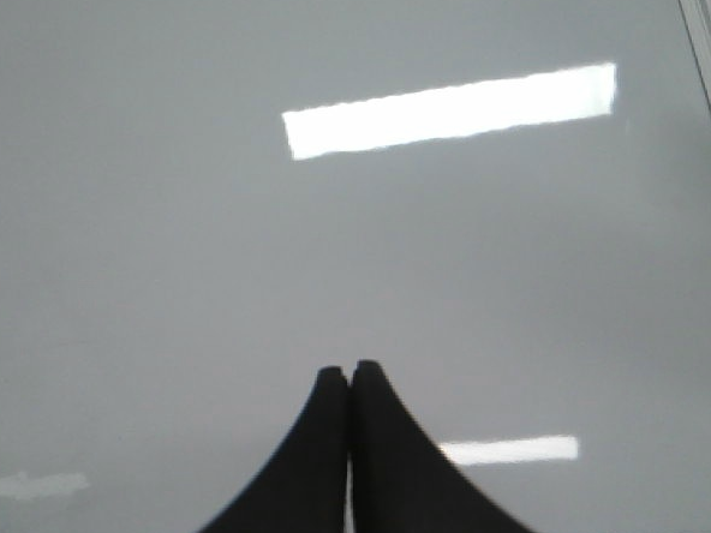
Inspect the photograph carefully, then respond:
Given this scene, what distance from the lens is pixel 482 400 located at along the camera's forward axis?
0.256 metres

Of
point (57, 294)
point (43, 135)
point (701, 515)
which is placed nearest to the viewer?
point (701, 515)

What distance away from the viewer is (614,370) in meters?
0.254

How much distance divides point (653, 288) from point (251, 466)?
0.192m

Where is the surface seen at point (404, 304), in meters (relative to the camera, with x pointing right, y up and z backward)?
(0.022, -0.017, -0.270)

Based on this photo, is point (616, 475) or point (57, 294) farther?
point (57, 294)

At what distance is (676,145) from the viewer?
27.5 cm

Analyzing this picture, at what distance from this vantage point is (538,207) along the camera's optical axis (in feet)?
0.901

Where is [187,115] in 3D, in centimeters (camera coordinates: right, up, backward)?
(-8.8, 8.0, -30.8)

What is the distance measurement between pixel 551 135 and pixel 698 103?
69 millimetres

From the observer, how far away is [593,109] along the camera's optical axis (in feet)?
0.930

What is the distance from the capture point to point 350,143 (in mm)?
293

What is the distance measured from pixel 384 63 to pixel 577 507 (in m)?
0.224

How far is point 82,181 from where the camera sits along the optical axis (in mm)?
305

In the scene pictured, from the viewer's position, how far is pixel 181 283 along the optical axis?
28.4 centimetres

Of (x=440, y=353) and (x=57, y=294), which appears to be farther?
(x=57, y=294)

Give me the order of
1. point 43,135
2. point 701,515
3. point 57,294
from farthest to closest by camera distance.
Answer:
point 43,135, point 57,294, point 701,515

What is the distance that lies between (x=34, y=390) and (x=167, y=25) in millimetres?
202

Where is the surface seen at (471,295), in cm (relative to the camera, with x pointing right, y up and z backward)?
(5.3, -1.3, -26.8)

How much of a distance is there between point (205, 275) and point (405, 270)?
0.315 feet

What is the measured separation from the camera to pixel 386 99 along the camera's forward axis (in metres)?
0.297

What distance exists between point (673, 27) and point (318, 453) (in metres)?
0.299

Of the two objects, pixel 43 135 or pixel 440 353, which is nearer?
pixel 440 353
